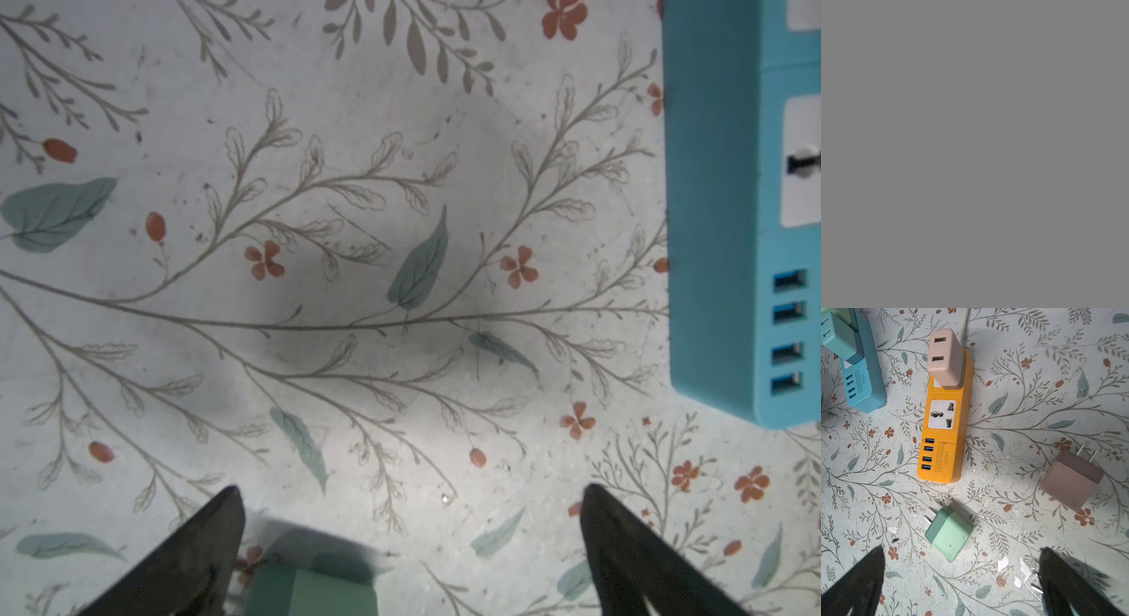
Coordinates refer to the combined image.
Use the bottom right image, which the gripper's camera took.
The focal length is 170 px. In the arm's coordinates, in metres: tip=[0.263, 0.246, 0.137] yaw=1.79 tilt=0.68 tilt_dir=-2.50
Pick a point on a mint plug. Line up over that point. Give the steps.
Mint plug: pixel (950, 537)
Where the gripper would land: (992, 516)
Offset right in the picture ≈ -0.045 m
Offset up in the picture ≈ -0.020 m
Picture right, in the arm's axes = (cos(yaw), sin(yaw)) = (cos(1.79), sin(1.79)) = (-0.217, 0.976)
Picture up, in the arm's axes = (-sin(yaw), cos(yaw)) = (-0.976, -0.217)
Move = offset right · picture right + offset up · picture up = -0.045 · (-0.217, 0.976) + (-0.020) · (-0.976, -0.217) = (0.029, -0.040) m
New position = tip + move = (0.263, 0.246) + (0.029, -0.040) = (0.292, 0.206) m
Distance to move = √(0.029² + (-0.040)²) = 0.049 m
Lined up already (within 0.02 m)? 0.049 ≥ 0.02, so no
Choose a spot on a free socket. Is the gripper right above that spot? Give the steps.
Free socket: pixel (942, 414)
Where the gripper would land: (992, 516)
Offset right in the picture ≈ -0.056 m
Offset up in the picture ≈ 0.118 m
Picture right, in the arm's axes = (cos(yaw), sin(yaw)) = (cos(1.79), sin(1.79)) = (-0.217, 0.976)
Picture up, in the arm's axes = (-sin(yaw), cos(yaw)) = (-0.976, -0.217)
Move = offset right · picture right + offset up · picture up = -0.056 · (-0.217, 0.976) + 0.118 · (-0.976, -0.217) = (-0.103, -0.080) m
New position = tip + move = (0.263, 0.246) + (-0.103, -0.080) = (0.160, 0.166) m
Distance to move = √((-0.103)² + (-0.080)²) = 0.130 m
Lined up (within 0.02 m)? 0.130 ≥ 0.02, so no
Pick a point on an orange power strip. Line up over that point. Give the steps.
Orange power strip: pixel (946, 433)
Where the gripper would land: (992, 516)
Offset right in the picture ≈ -0.049 m
Offset up in the picture ≈ 0.095 m
Picture right, in the arm's axes = (cos(yaw), sin(yaw)) = (cos(1.79), sin(1.79)) = (-0.217, 0.976)
Picture up, in the arm's axes = (-sin(yaw), cos(yaw)) = (-0.976, -0.217)
Move = offset right · picture right + offset up · picture up = -0.049 · (-0.217, 0.976) + 0.095 · (-0.976, -0.217) = (-0.082, -0.068) m
New position = tip + move = (0.263, 0.246) + (-0.082, -0.068) = (0.181, 0.178) m
Distance to move = √((-0.082)² + (-0.068)²) = 0.107 m
Lined up already (within 0.02 m)? 0.107 ≥ 0.02, so no
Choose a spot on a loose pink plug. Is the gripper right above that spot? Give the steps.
Loose pink plug: pixel (1071, 481)
Where the gripper would land: (992, 516)
Offset right in the picture ≈ 0.081 m
Offset up in the picture ≈ 0.039 m
Picture right, in the arm's axes = (cos(yaw), sin(yaw)) = (cos(1.79), sin(1.79)) = (-0.217, 0.976)
Picture up, in the arm's axes = (-sin(yaw), cos(yaw)) = (-0.976, -0.217)
Move = offset right · picture right + offset up · picture up = 0.081 · (-0.217, 0.976) + 0.039 · (-0.976, -0.217) = (-0.056, 0.071) m
New position = tip + move = (0.263, 0.246) + (-0.056, 0.071) = (0.207, 0.317) m
Distance to move = √((-0.056)² + 0.071²) = 0.090 m
Lined up (within 0.02 m)? 0.090 ≥ 0.02, so no
